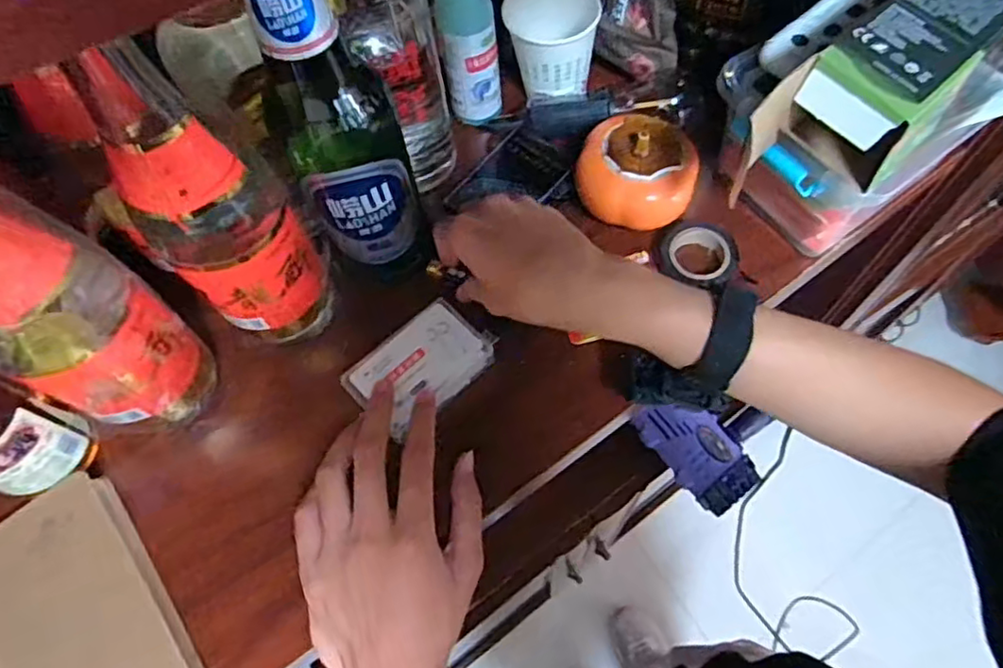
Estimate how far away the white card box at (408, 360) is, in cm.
41.2
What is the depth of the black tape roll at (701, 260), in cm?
47.1
